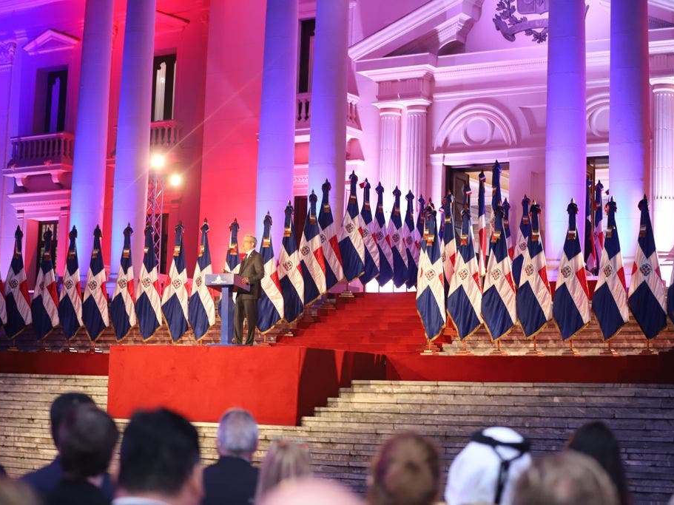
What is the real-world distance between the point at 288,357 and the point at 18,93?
20444 mm

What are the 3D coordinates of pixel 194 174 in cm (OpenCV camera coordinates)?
(-380, -210, 3005)

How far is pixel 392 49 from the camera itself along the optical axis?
27.3 m

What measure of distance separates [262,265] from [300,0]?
46.6ft

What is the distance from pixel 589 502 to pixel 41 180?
30.0 meters

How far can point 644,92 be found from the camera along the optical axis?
21.1 meters

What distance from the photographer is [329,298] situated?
22937mm

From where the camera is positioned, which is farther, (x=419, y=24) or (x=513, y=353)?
(x=419, y=24)

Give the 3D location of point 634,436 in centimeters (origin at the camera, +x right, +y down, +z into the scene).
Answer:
(354, 219, 1338)

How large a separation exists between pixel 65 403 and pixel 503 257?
1368 cm

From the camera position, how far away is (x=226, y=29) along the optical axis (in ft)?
98.7

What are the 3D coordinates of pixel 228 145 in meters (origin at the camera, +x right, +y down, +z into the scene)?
(-2.84, -2.82, 29.57)

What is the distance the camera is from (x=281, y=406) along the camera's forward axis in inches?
590

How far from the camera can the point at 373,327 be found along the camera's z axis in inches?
832

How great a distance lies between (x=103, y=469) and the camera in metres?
4.14

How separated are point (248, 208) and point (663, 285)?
13.8 m

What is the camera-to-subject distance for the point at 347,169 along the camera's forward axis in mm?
28033

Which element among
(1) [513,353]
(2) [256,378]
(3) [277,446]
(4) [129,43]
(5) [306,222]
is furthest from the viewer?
(4) [129,43]

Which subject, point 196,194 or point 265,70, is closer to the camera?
point 265,70

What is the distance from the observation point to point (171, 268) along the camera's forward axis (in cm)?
2169

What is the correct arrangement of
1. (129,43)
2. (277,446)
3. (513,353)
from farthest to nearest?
(129,43) → (513,353) → (277,446)

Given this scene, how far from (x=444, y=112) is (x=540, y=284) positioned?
1032 cm

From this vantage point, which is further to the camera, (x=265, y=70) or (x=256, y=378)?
(x=265, y=70)
